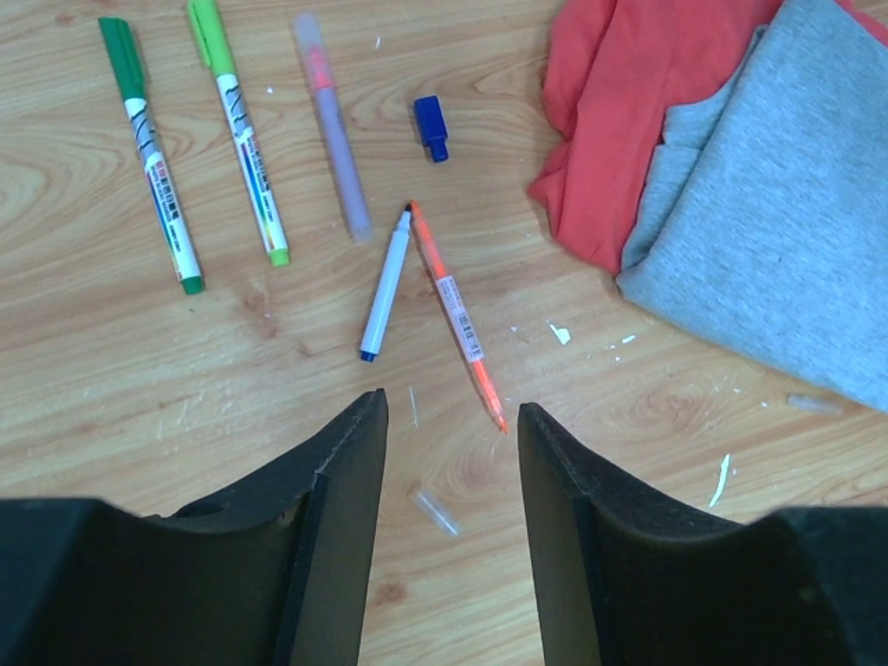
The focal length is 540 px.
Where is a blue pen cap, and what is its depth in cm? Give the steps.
Pixel: (432, 128)
Edge pixels: (423, 97), (440, 161)
Size in pixels = √((440 − 423)² + (161 − 97)²) = 66 px
True size ≈ 3.5 cm
Depth = focal length × true size / size in pixels = 540 × 3.5 / 66 = 28.6 cm
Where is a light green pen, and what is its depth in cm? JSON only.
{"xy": [239, 132], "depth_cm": 27.4}
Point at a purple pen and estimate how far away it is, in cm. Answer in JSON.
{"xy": [335, 125], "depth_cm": 28.2}
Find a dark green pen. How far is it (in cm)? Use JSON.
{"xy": [150, 167], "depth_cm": 26.6}
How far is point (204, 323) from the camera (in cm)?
28.0
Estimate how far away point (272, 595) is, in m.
0.063
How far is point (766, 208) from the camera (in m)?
0.293
